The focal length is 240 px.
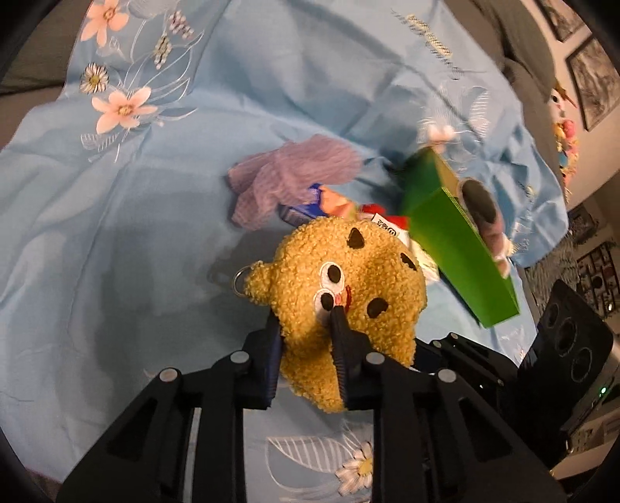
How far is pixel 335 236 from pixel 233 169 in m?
0.13

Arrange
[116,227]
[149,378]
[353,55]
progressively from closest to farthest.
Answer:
1. [149,378]
2. [116,227]
3. [353,55]

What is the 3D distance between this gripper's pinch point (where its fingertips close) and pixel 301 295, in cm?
2.3

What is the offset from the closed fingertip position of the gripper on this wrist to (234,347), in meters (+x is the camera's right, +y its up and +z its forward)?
(-0.054, -0.032, 0.021)

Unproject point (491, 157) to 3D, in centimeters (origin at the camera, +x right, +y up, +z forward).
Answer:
(43.0, 22.6, 40.9)

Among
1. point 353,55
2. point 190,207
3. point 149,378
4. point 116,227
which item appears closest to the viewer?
point 149,378

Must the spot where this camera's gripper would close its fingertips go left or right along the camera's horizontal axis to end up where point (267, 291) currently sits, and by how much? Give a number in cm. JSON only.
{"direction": "left", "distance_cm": 2.2}

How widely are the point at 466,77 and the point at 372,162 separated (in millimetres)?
257

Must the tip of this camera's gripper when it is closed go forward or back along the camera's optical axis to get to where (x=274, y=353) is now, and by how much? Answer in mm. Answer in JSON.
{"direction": "back", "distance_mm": 43}

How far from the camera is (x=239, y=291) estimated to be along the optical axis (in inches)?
6.82

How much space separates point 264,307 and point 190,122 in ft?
0.72

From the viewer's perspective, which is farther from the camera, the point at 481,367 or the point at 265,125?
the point at 265,125

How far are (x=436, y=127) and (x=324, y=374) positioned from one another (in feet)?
1.27

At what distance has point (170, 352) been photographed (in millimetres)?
128

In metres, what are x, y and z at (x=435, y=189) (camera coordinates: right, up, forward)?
(0.136, 0.069, 0.227)

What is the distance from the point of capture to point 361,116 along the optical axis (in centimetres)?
31.6

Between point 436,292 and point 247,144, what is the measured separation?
307 millimetres

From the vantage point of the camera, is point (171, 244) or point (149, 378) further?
point (171, 244)

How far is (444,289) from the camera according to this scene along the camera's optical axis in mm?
303

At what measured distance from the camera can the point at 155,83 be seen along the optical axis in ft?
0.74

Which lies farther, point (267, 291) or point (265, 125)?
point (265, 125)

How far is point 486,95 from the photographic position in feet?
0.91

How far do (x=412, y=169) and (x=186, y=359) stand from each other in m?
0.38

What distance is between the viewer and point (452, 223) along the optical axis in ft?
0.78

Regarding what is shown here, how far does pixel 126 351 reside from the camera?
11.2 centimetres

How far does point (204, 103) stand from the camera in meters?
0.26

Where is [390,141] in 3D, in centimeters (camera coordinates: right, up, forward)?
(13.1, 18.5, 34.6)
